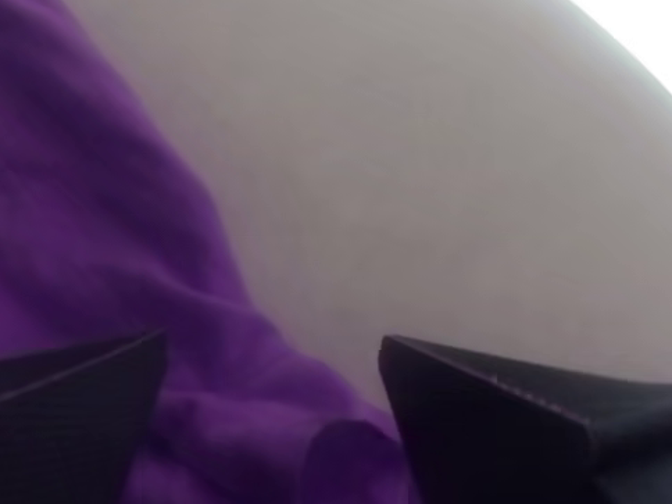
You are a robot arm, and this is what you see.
Has pixel (511,129) got more than 40 cm of space between it and the camera?
Answer:
nope
dist pixel (531,36) to pixel (588,299) in centimeters? Roughly is fine.
Answer:
12
Work out how far pixel (45,4) is from pixel (439,468). Report lengths in centimeters. Roughly is fine.
Answer:
22
checking depth order, pixel (439,468) or pixel (588,299) nearer the camera?
Answer:
pixel (439,468)
If I'm looking through this camera, how far away is pixel (615,25) in centimeters? Roughly is fine.
Answer:
21
Does pixel (531,36) fall at a range of less than 10 cm from the camera?
Answer:
nope
